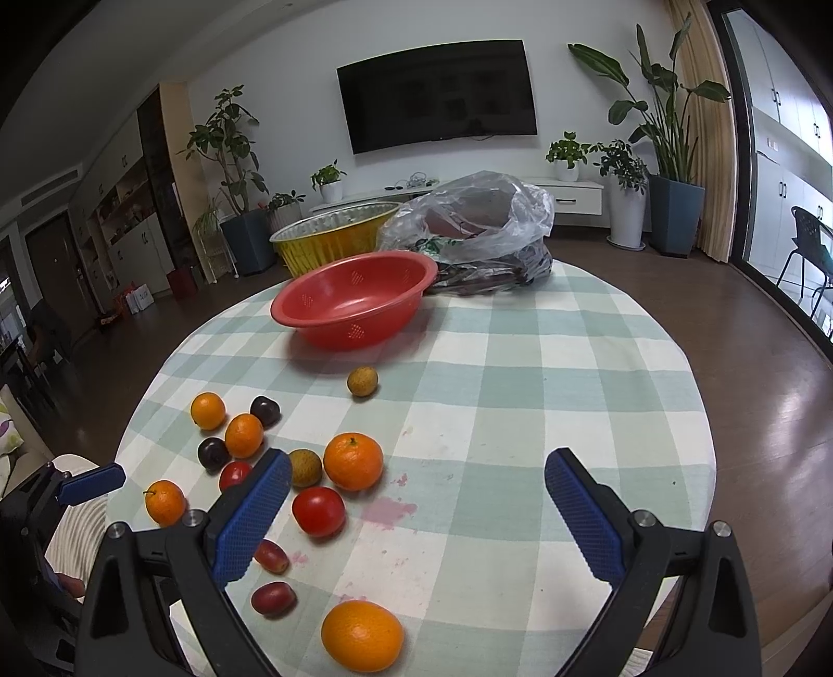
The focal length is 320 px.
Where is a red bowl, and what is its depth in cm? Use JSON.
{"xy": [383, 285], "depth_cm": 43.0}
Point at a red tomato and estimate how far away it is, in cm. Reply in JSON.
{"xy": [319, 506], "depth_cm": 16.6}
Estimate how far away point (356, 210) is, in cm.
61.7
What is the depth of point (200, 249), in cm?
242.2
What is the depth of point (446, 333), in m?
0.339
